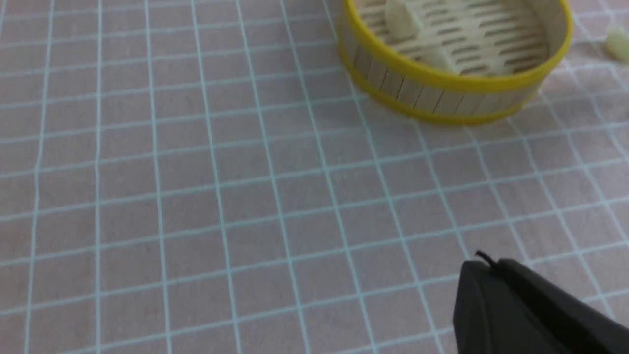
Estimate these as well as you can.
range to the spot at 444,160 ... 40.9 centimeters
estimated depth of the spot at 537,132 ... 43.2 centimeters
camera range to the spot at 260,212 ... 37.2 centimeters
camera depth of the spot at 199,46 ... 45.5 centimeters
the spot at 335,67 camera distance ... 45.4 centimeters
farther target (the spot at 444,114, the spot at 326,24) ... the spot at 326,24
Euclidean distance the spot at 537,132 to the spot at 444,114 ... 9.8 centimeters
